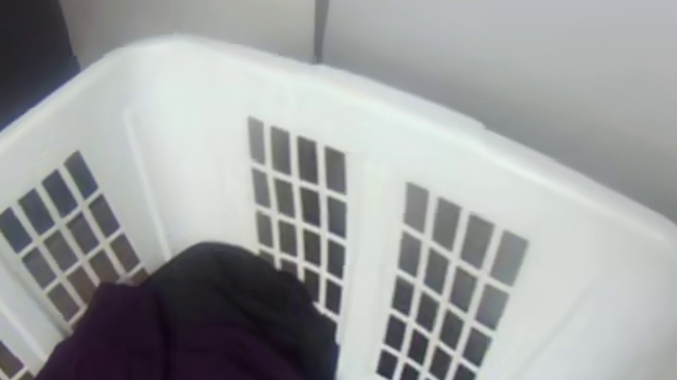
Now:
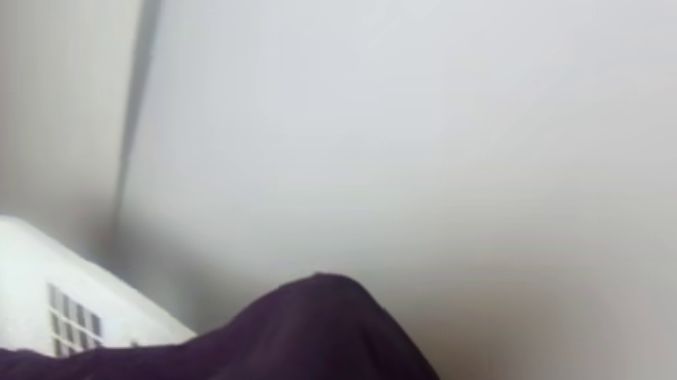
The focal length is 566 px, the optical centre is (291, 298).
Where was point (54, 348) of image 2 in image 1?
[259, 229]
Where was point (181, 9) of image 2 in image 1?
out of view
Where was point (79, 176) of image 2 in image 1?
[264, 12]
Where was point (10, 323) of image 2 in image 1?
[184, 200]
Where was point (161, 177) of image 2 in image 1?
out of view
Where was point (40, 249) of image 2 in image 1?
[232, 66]
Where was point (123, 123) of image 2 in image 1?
out of view
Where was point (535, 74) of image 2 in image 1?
out of view
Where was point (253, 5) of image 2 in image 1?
out of view
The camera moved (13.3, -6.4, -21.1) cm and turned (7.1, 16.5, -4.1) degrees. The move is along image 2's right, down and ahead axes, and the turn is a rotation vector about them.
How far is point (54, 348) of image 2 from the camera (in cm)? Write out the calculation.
Match in image 1: (259, 229)
Lens distortion: too large to triangulate
Estimated depth ≈ 61.9 cm
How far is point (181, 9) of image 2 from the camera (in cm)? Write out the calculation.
Match in image 1: out of view, so can't triangulate
Estimated depth ≈ 53.8 cm
